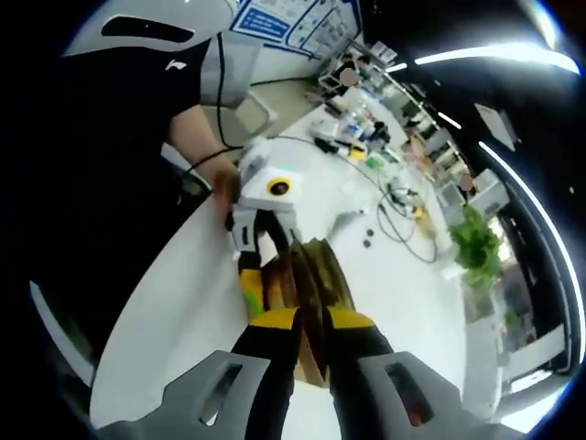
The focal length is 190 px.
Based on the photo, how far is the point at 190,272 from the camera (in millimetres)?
227

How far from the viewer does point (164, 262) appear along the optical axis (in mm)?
210

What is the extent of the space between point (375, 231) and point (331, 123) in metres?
0.39

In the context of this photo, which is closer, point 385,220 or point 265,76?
point 385,220

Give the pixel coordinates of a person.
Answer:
(119, 137)

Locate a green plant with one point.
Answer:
(475, 252)

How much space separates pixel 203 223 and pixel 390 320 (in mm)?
444

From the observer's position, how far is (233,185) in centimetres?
25.8

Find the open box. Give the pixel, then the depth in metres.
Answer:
(308,275), 0.142 metres

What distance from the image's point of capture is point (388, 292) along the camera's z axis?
43.6cm

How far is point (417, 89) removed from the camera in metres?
3.92

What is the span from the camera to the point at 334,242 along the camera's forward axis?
0.42 m

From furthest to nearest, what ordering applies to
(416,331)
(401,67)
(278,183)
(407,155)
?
(401,67), (407,155), (416,331), (278,183)

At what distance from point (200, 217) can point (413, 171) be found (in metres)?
1.30

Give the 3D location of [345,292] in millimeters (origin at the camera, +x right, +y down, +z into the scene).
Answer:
(29, 55, 140)

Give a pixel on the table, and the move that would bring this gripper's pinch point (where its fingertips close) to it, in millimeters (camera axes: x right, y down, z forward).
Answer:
[182,311], offset (-173, 62, 67)

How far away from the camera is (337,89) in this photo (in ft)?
10.13

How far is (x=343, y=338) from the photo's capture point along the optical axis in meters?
0.08

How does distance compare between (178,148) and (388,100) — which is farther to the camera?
(388,100)

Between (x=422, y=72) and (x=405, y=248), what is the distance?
18.922 feet

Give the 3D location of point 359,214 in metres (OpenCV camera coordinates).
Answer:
(0.124, -0.014, 0.451)
